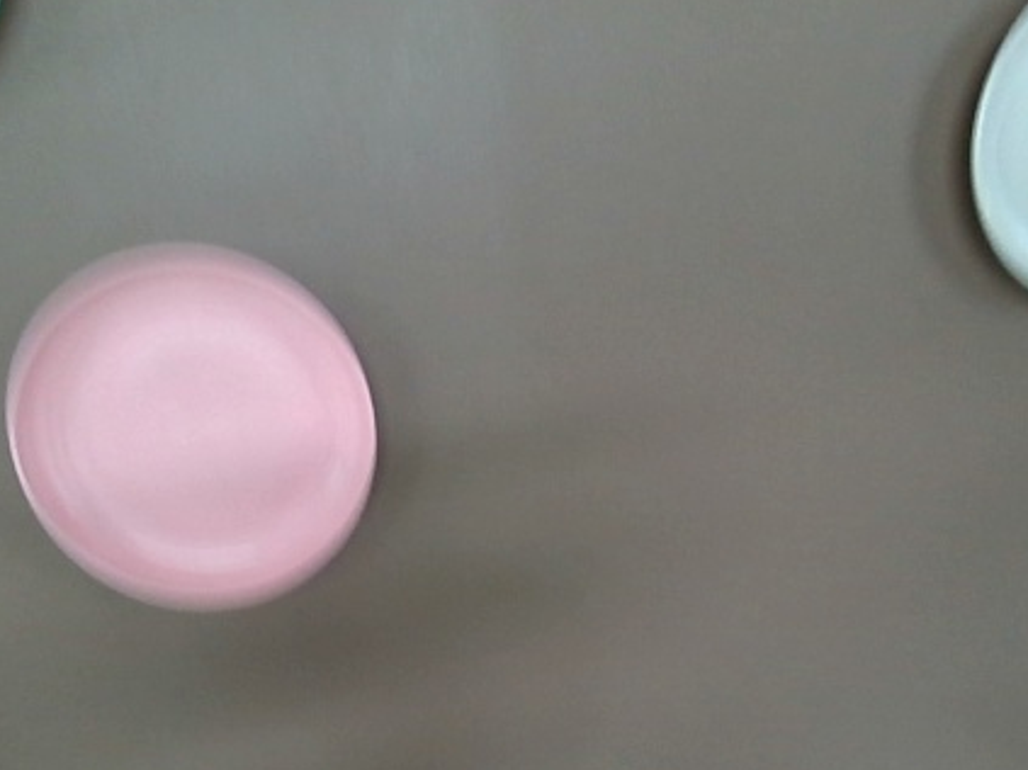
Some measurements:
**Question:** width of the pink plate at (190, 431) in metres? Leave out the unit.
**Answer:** 0.199

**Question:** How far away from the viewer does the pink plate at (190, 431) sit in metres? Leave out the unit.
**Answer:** 0.546

